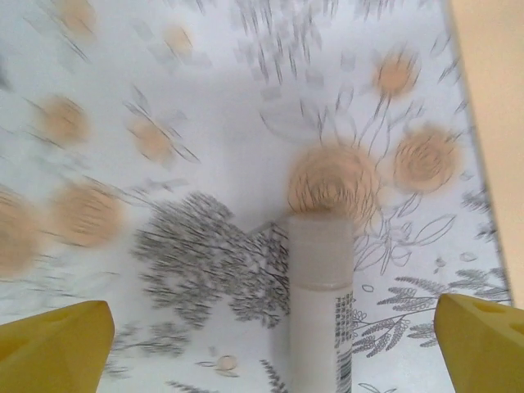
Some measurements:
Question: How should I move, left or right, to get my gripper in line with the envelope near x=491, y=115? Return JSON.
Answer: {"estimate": "right"}

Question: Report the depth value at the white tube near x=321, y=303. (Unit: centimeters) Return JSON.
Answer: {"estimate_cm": 12.4}

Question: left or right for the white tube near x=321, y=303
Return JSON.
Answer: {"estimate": "right"}

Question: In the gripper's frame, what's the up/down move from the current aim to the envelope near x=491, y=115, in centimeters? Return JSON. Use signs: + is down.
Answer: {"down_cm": -4.4}

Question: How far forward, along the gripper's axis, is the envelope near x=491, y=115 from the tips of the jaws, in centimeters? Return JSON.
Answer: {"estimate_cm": 6.9}

